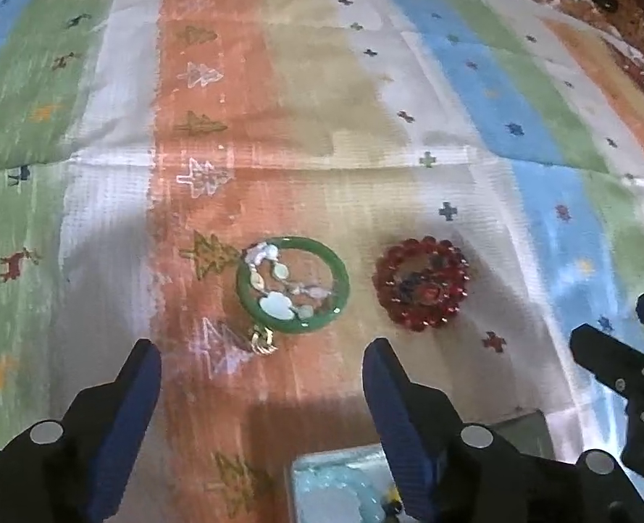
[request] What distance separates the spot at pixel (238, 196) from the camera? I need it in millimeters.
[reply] About 316 millimeters.
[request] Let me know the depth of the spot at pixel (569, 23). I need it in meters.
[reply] About 0.691 meters.
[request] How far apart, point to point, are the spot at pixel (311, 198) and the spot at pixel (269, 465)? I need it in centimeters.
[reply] About 19.0 centimeters.
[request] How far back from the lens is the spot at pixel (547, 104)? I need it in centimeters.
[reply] About 48.8 centimeters.
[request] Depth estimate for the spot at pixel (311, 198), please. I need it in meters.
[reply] About 0.329 meters.
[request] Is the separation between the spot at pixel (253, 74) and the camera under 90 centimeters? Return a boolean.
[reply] True
